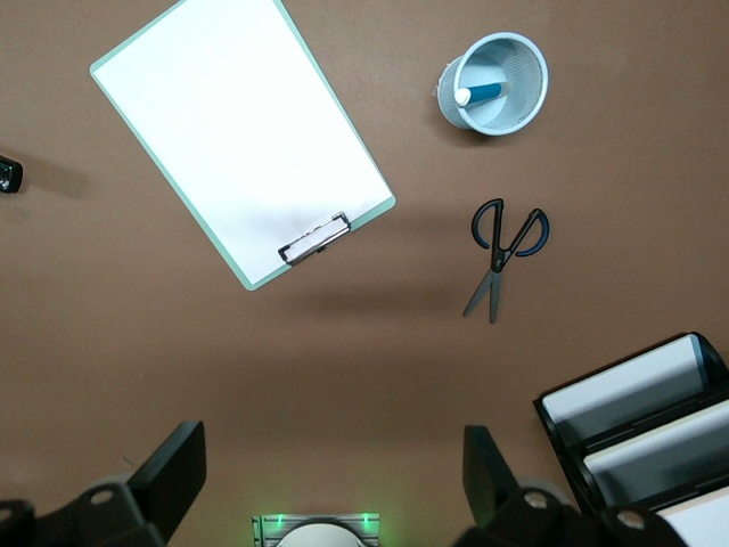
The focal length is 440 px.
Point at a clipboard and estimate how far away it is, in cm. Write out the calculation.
Pixel: (219, 86)
Endpoints: (165, 177), (326, 80)
Size in the image = sqrt((326 - 165)^2 + (177 - 80)^2) = 188 px
Physical size: about 22.2 cm
Depth = focal length * physical size / size in the image = 440 * 22.2 / 188 = 52.0 cm
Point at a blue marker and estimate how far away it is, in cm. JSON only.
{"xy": [467, 96], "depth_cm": 42.2}
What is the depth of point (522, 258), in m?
0.564
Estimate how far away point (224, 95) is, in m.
0.499
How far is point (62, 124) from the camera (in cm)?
50.5
